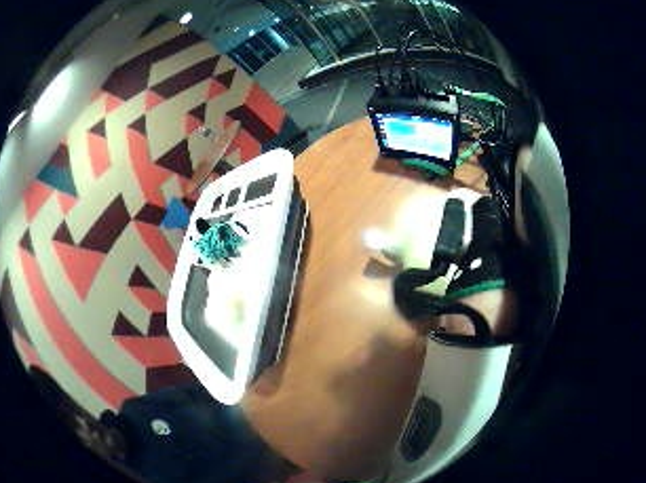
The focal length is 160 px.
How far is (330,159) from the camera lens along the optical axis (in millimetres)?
325

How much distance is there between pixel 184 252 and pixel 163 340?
1.155m

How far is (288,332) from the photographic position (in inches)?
9.82

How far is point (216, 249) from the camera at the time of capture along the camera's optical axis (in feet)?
0.868

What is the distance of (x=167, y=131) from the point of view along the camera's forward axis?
1.024m

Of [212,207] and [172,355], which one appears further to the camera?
[172,355]

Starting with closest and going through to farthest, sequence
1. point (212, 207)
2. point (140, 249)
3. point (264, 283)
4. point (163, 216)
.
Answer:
point (264, 283) < point (212, 207) < point (140, 249) < point (163, 216)

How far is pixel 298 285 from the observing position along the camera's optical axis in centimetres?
26.9

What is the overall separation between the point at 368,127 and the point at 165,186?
212.3 cm

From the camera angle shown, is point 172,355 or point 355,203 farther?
point 172,355

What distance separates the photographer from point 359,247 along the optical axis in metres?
0.245

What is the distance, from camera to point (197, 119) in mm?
1211

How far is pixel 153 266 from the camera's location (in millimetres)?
986

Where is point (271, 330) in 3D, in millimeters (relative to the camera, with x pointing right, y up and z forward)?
(-63, -119, 193)

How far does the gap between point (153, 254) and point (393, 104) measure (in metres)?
1.948

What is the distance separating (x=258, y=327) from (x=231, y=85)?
8.216 feet

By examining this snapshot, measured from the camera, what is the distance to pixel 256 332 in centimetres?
13.8

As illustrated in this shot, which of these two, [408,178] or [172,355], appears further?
[172,355]

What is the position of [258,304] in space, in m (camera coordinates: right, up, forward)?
(-0.060, -0.063, 0.145)

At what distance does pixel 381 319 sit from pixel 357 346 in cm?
4.8

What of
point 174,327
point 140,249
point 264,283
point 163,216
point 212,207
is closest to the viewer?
point 264,283

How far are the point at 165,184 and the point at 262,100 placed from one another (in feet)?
5.453

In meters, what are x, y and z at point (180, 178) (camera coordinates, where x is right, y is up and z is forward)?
(-1.640, 0.741, 1.358)
